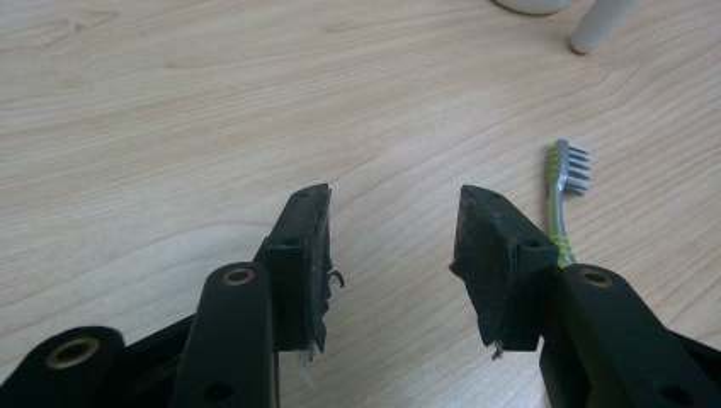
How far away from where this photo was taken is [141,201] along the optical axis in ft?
0.530

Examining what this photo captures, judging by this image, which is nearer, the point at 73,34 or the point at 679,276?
the point at 679,276

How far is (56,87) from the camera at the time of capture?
0.603 ft

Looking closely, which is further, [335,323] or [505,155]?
[505,155]

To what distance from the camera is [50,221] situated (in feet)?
0.504

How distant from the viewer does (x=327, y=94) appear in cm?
19.9

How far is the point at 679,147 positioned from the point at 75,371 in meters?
0.275

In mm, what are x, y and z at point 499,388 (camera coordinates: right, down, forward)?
(53, 71, 141)

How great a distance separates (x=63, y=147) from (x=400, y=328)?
0.173m

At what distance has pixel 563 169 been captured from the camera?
0.177m

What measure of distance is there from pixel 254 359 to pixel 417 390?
104 millimetres

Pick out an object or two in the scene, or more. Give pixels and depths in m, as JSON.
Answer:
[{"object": "toothbrush", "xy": [563, 182], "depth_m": 0.175}]

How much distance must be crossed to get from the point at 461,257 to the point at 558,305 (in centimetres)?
3.4

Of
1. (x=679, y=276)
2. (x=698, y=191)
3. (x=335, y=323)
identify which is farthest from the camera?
(x=698, y=191)

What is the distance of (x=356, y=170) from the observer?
179 mm

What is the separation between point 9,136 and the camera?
16.9 centimetres

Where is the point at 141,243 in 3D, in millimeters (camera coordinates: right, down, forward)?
(-91, 17, 153)

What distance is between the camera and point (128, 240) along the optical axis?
6.03 inches
